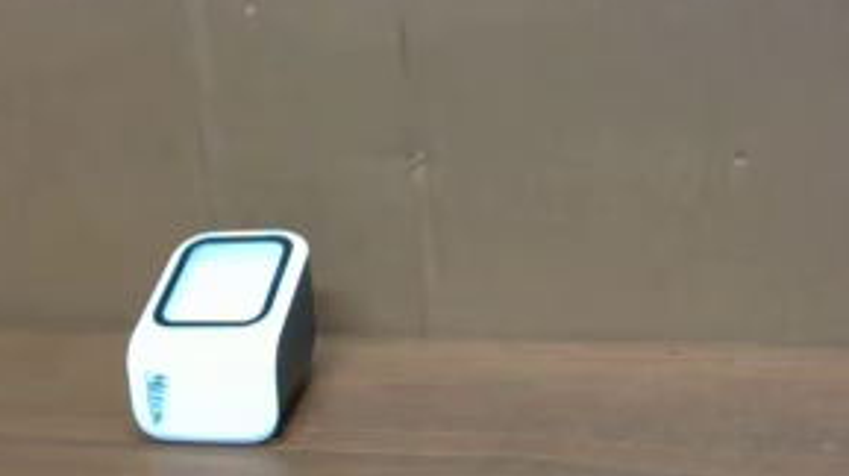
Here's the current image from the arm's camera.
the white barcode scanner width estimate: 11.0 centimetres
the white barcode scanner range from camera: 53.3 centimetres
